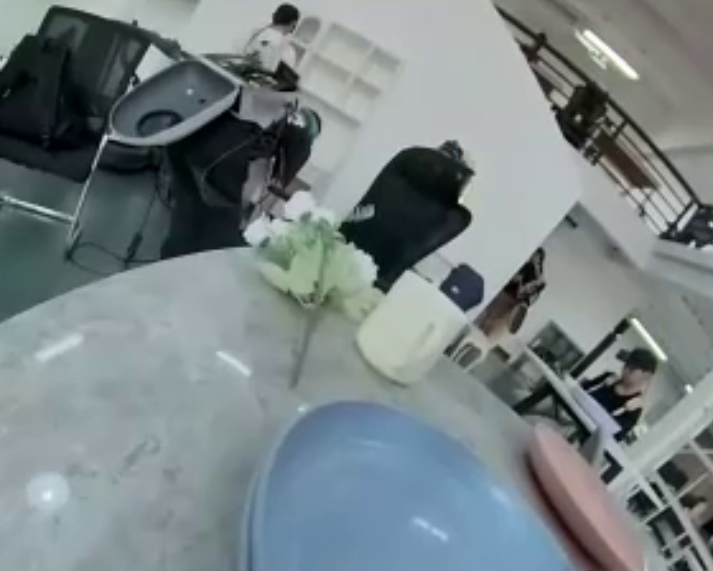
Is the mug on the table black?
No, it isn't.
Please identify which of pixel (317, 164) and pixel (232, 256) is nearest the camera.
pixel (232, 256)
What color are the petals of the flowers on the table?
White
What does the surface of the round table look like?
It is grey with a mottled, stone-like look and shiny reflections.
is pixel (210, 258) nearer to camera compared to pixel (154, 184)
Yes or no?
yes
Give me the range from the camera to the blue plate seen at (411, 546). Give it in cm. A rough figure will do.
about 19 cm
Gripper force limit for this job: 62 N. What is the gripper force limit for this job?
The gripper force limit is 62 N.
